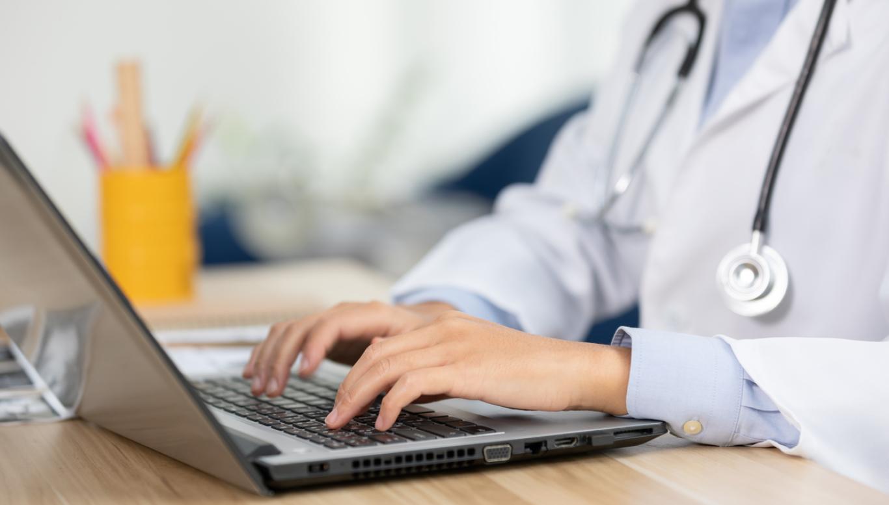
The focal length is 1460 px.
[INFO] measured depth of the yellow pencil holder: 49 in.
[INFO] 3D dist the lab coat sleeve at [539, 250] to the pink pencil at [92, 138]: 16 in.
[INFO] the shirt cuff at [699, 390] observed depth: 31 in.
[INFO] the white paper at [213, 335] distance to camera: 42 in.
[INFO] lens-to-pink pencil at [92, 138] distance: 49 in.
